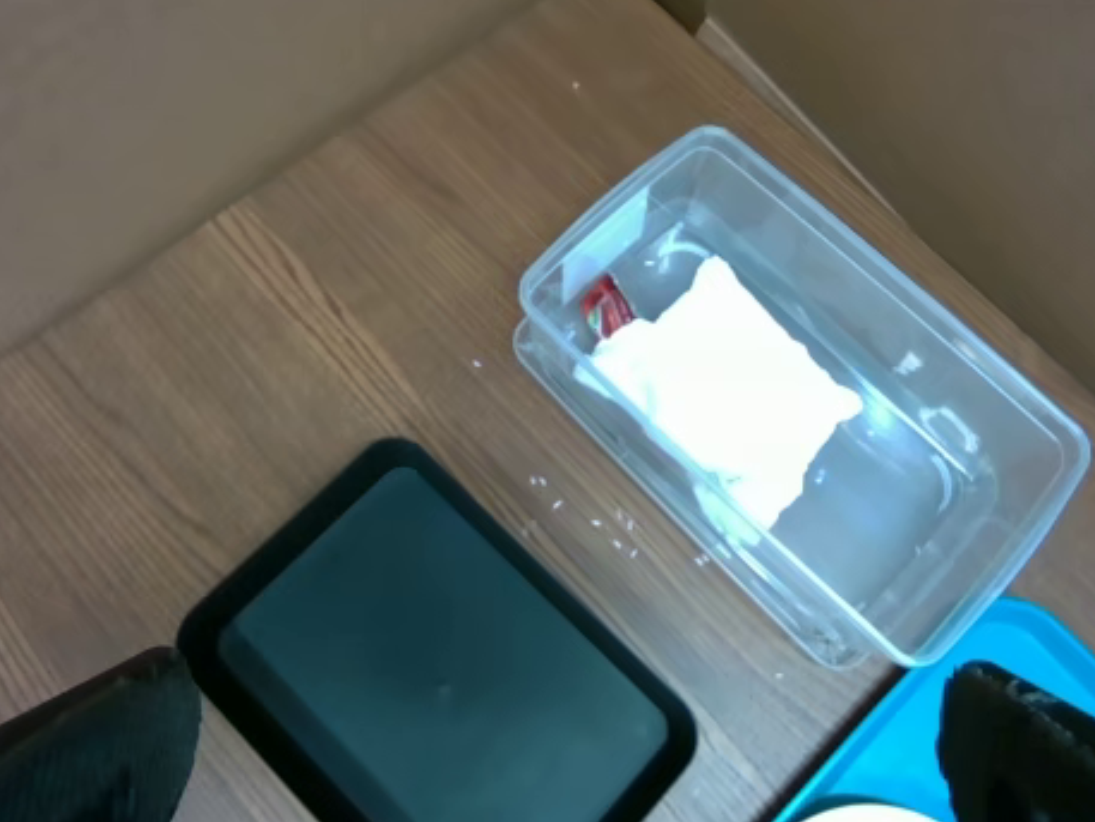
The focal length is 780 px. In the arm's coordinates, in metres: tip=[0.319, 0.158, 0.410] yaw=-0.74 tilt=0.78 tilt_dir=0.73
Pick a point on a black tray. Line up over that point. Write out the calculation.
Black tray: pixel (456, 715)
Going straight down, the gripper lands at: (502, 678)
Error right in the image ~ -0.027 m
Error up in the image ~ -0.022 m
Image right, in the arm's axes = (cos(yaw), sin(yaw)) = (cos(-0.74), sin(-0.74)) = (0.738, -0.674)
Image up, in the arm's axes = (-sin(yaw), cos(yaw)) = (0.674, 0.738)
Move = error right * image right + error up * image up = -0.027 * (0.738, -0.674) + (-0.022) * (0.674, 0.738) = (-0.035, 0.002) m
New position = tip + move = (0.319, 0.158) + (-0.035, 0.002) = (0.284, 0.160) m
Distance to move = sqrt((-0.035)**2 + 0.002**2) = 0.035 m
Lined up already (within 0.02 m)? 0.035 >= 0.02, so no
